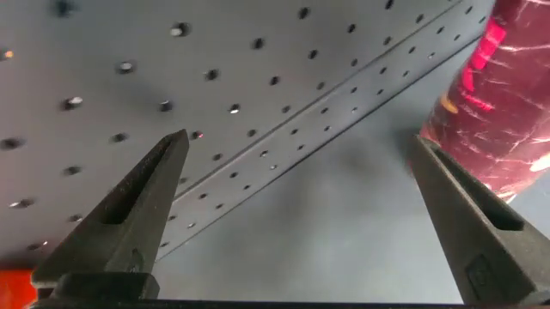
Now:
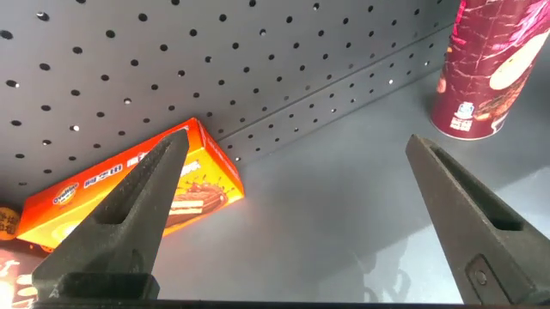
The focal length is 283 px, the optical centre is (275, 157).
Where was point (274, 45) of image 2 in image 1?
[113, 120]
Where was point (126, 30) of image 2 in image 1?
out of view
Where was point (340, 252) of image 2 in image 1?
out of view
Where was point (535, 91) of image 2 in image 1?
out of view
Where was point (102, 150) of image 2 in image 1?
out of view
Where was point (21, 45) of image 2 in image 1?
out of view
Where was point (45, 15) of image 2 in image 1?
out of view
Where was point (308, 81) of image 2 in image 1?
[213, 148]
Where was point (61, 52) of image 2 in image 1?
out of view
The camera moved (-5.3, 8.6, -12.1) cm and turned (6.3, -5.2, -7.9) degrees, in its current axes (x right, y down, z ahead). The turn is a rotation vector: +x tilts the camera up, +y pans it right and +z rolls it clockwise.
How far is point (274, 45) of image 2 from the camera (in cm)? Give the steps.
In image 1: (113, 120)
Lens distortion: small
With the camera's turn undone = (113, 120) rotated by (-6.3, 5.2, 7.9) degrees = (151, 133)
Parallax in x = 151 - 274 = -123 px
Pixels from centre = 151 - 275 = -124 px
Depth = (focal length × move right - pixels from centre × move ahead) / parallax = (283 × (-5.3) - (-124) × (-12.1)) / (-123) = (-1499.9 - 1500.4) / (-123) = -3000.3 / (-123) = 24.4 cm
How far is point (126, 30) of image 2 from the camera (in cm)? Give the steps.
In image 1: out of view, so can't triangulate
Depth ≈ 19.1 cm
